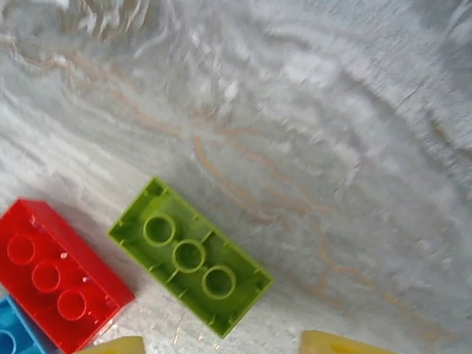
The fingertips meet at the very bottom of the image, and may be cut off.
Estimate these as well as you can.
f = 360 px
(1) Should the hand be moved left or right to match up with the blue lego located at 1,343?
Solution: Left
(2) If the gripper moves 0.9 inches in the direction it points, is it still short of the lime green lego located at 218,282, or not?
Solution: Yes
(3) How far does the arm still need to advance before the fingertips are even with the blue lego located at 1,343? A rough figure will do.
Solution: 2 inches
